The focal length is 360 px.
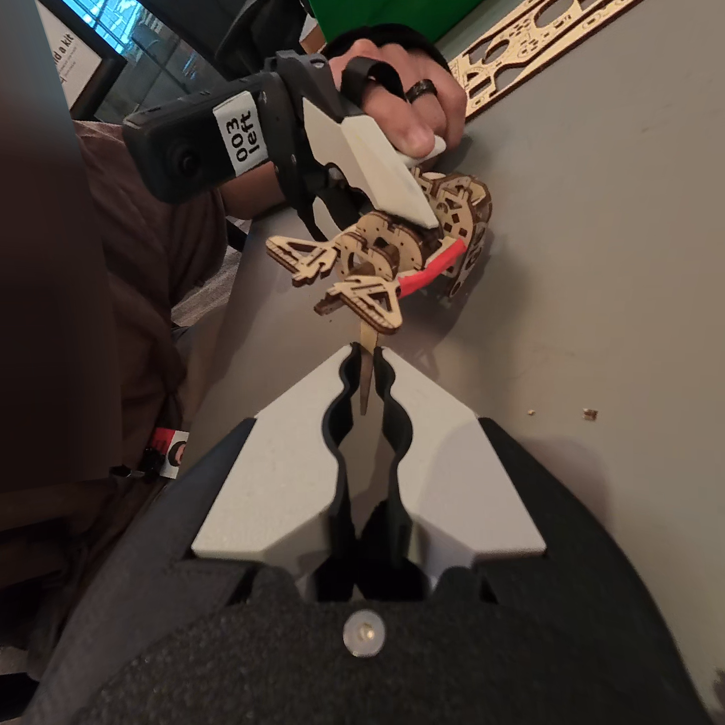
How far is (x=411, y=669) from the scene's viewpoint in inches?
1.70

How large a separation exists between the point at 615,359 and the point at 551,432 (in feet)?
0.124

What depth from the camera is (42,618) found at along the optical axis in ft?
1.188

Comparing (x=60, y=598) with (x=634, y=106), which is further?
(x=60, y=598)

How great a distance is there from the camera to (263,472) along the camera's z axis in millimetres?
78

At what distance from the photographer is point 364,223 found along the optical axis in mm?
154

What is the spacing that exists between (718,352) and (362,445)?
0.157 m

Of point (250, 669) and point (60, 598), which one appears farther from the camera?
point (60, 598)

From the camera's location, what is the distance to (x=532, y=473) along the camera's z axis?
0.076 metres

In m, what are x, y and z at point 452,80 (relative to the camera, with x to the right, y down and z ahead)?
(0.055, -0.167, 0.227)

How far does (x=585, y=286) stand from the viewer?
0.524ft

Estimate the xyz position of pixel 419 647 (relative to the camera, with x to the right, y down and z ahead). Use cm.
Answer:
(0.8, 3.9, 4.5)

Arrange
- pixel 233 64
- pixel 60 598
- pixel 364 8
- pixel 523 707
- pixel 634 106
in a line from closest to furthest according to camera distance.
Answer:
pixel 523 707
pixel 634 106
pixel 364 8
pixel 60 598
pixel 233 64

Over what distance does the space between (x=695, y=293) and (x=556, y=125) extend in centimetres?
13.8

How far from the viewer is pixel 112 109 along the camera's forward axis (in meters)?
3.296

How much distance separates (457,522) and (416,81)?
0.245 metres

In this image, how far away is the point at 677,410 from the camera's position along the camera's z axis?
4.69 inches

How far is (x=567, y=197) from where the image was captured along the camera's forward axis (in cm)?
18.7

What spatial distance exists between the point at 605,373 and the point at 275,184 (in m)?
0.392

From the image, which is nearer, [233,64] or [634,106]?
[634,106]

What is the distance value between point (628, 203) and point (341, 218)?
0.464 feet

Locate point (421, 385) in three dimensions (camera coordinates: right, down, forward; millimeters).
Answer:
(18, 8, 108)

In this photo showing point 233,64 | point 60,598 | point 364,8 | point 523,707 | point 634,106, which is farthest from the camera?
point 233,64
